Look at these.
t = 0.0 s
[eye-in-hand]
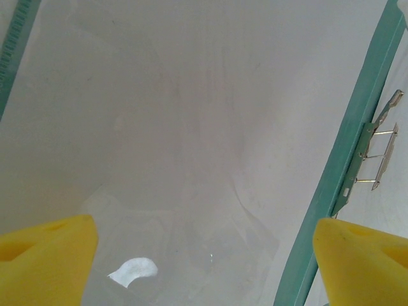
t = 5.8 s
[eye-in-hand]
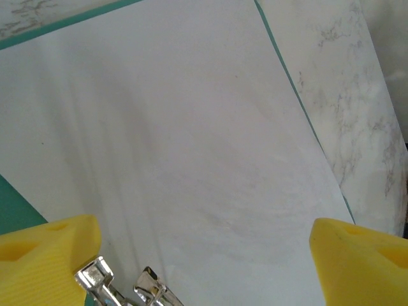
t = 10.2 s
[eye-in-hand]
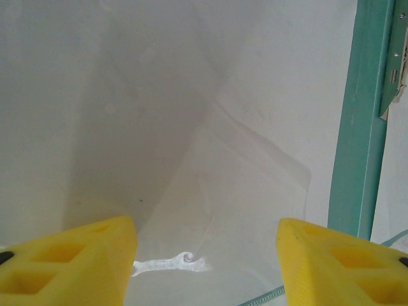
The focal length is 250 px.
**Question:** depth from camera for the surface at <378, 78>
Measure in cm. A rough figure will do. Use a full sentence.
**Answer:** The scene depth at the surface at <378, 78> is 16 centimeters.

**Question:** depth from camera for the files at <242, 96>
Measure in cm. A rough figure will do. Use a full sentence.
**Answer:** The files at <242, 96> sit 11 centimeters from the camera.

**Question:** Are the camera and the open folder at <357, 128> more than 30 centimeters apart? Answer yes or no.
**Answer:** No

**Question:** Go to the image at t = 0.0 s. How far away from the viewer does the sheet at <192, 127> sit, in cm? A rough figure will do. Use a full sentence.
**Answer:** From the lens, the sheet at <192, 127> is about 13 centimeters away.

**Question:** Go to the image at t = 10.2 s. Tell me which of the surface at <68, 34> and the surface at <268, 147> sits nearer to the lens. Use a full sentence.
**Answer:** Between the surface at <268, 147> and the surface at <68, 34>, the nearer to the camera turns out to be the surface at <68, 34>.

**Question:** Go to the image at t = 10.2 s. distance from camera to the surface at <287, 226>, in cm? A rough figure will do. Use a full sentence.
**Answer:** The surface at <287, 226> sits 8 centimeters from the camera.

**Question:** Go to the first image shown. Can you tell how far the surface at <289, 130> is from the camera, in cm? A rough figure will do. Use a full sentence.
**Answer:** Measured from the camera, the surface at <289, 130> is 17 centimeters away.

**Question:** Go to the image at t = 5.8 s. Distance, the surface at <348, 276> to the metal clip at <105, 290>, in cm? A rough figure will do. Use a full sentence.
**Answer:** The distance from the surface at <348, 276> to the metal clip at <105, 290> is 9 centimeters.

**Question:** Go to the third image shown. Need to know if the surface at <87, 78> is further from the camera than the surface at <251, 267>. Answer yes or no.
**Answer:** No

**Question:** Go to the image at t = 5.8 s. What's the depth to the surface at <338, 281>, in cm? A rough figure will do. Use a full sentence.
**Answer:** The surface at <338, 281> lies at roughly 8 centimeters from the camera.

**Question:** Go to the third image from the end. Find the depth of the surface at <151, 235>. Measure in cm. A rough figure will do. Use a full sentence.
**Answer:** In camera coordinates, the surface at <151, 235> has a depth of 13 centimeters.

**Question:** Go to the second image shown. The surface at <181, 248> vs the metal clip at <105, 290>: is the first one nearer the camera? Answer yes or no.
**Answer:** No

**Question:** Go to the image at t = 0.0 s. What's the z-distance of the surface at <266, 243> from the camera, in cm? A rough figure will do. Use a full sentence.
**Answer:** The surface at <266, 243> lies at roughly 19 centimeters from the camera.

